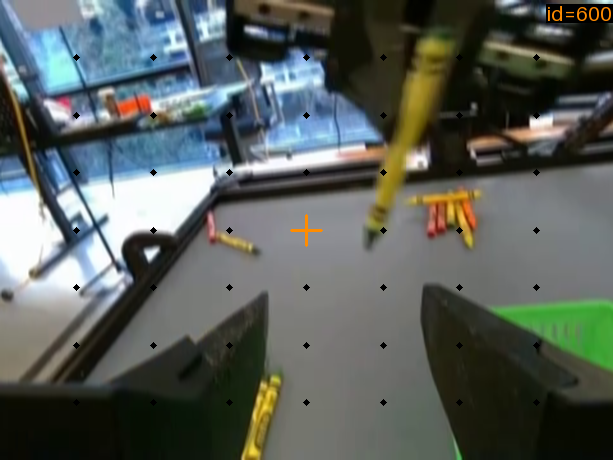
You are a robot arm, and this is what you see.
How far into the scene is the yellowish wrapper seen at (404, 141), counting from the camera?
15.6cm.
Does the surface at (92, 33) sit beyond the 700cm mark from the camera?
No.
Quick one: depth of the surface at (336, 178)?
62.1cm.
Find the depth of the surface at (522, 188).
51.7cm.
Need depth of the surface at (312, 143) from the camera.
328.8cm.
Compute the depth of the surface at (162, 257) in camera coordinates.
52.0cm.
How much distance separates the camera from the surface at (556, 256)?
39.6cm.
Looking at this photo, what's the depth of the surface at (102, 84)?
333.0cm.
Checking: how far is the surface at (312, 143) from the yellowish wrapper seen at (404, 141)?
319.8cm.
